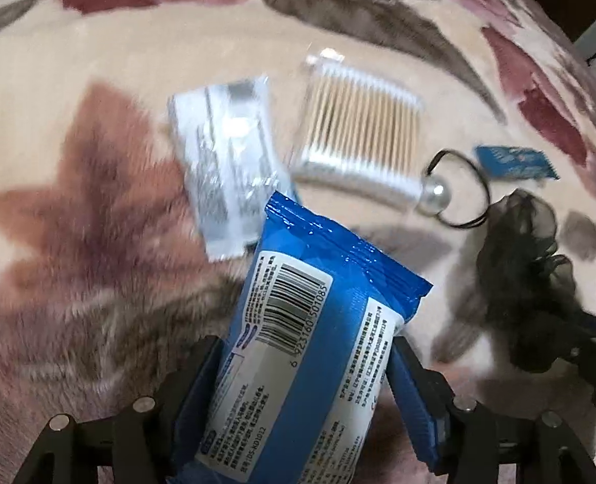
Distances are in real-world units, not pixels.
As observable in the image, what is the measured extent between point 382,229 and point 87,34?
0.281 meters

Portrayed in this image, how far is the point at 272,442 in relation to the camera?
0.076 m

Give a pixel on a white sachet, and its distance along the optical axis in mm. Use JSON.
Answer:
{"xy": [224, 161], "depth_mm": 141}

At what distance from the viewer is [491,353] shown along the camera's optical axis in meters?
0.157

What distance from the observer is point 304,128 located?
160mm

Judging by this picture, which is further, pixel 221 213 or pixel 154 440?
pixel 221 213

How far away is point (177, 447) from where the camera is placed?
6.2cm

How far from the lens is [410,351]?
0.100m

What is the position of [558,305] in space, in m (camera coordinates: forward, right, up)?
(0.121, 0.136, -0.030)

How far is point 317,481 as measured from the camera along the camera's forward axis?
0.074m

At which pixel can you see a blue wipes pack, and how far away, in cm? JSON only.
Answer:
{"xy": [301, 331], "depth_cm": 9.3}

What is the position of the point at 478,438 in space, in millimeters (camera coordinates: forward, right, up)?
(56, 43, -46)

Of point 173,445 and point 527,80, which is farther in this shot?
point 527,80

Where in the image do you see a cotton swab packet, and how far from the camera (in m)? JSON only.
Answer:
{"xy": [357, 131], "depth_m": 0.161}

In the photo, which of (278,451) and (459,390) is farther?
(459,390)

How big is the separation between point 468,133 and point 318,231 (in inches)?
6.60

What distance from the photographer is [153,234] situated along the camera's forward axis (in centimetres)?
14.7

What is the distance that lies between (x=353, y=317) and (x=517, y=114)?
0.302 meters

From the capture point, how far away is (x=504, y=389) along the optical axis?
14.7 cm

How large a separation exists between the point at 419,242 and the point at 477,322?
62 millimetres
